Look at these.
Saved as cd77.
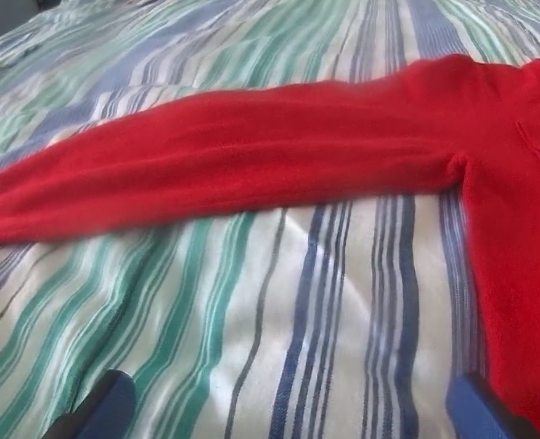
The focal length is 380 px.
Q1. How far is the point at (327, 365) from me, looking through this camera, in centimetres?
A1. 11.6

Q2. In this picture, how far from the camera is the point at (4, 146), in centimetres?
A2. 26.1

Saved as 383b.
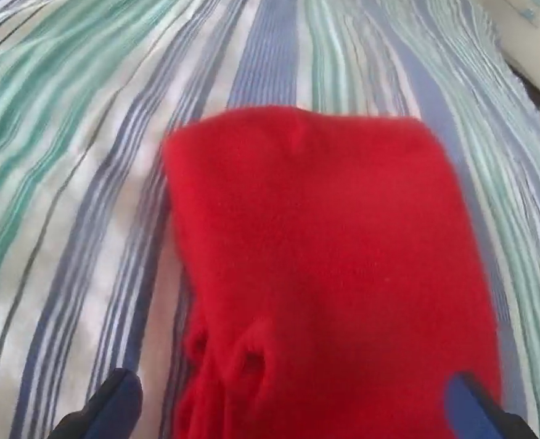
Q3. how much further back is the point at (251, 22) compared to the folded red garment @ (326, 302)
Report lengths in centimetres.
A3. 20.0

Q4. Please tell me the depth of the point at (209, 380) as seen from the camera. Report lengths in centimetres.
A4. 13.5

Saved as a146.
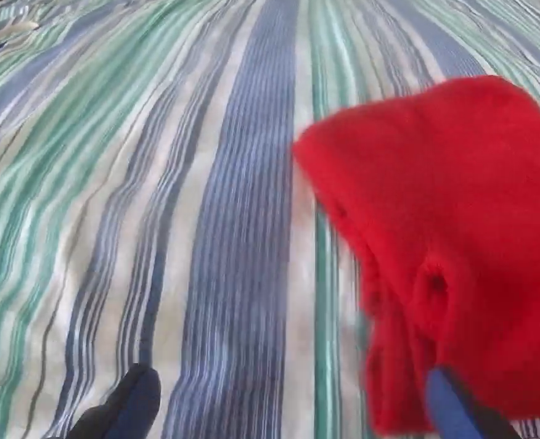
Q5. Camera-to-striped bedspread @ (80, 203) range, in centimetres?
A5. 22.1

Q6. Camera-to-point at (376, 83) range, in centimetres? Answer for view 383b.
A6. 38.4

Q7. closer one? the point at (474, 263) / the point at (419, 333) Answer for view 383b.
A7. point at (419, 333)

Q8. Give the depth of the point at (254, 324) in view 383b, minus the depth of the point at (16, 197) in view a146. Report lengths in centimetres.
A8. -8.3

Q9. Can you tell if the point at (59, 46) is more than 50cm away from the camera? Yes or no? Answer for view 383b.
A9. no

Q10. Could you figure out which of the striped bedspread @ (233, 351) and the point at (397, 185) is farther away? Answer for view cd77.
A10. point at (397, 185)

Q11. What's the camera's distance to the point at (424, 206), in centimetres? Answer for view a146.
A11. 17.6

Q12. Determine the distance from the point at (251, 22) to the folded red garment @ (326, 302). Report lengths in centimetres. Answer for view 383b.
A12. 32.1

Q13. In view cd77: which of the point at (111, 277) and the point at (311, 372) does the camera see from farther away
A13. point at (111, 277)

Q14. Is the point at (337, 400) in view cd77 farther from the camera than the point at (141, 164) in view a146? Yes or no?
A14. no

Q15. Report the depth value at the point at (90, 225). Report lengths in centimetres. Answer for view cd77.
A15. 17.5

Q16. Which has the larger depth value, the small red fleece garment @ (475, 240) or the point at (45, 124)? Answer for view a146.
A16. point at (45, 124)

